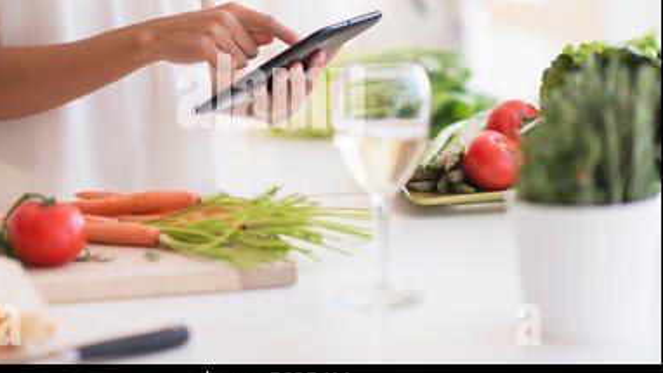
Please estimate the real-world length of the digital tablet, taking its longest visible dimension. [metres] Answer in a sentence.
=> It's about 0.21 m long.
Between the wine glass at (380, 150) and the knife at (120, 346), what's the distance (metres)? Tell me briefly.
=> Roughly 0.25 m in a straight line.
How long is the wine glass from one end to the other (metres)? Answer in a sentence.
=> It measures roughly 0.19 m.
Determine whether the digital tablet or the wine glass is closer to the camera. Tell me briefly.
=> The wine glass, by the look of it.
